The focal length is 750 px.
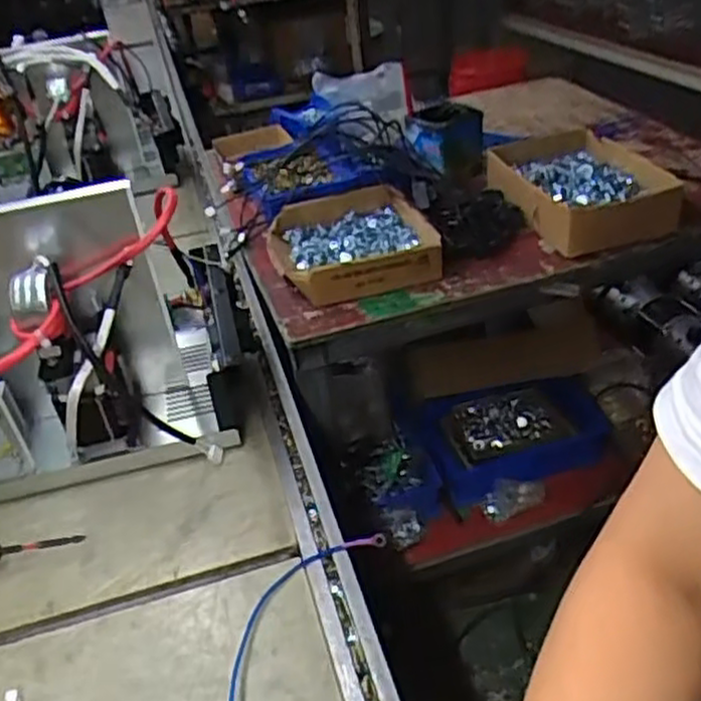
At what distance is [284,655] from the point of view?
590 millimetres

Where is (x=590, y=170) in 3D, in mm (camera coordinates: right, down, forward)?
(343, -257, 1064)

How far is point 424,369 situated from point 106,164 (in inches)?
26.80

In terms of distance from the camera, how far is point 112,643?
24.41 inches

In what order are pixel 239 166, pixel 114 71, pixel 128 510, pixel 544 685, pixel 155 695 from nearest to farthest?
1. pixel 544 685
2. pixel 155 695
3. pixel 128 510
4. pixel 239 166
5. pixel 114 71

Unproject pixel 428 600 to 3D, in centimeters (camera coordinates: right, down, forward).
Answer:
(14.2, 45.4, 135.5)

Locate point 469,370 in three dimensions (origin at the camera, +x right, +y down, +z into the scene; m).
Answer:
(0.218, 0.037, 1.371)

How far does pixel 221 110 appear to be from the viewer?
8.699ft

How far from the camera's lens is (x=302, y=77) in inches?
107.37

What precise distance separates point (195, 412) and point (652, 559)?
600 mm

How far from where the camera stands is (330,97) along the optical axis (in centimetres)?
122.9

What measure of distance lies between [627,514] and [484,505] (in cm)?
92.8

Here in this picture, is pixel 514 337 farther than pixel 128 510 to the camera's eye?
Yes

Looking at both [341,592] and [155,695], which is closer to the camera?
[155,695]

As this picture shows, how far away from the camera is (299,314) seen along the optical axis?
947 mm

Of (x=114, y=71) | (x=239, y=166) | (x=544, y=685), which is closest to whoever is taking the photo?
(x=544, y=685)

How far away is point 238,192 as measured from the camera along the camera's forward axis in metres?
1.15

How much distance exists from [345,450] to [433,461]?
161mm

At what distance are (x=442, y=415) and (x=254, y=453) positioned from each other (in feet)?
2.11

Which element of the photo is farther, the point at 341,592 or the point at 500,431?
the point at 500,431

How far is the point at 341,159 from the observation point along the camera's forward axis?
1099 millimetres

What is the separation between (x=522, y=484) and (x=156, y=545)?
0.74m

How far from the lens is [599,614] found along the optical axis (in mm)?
338
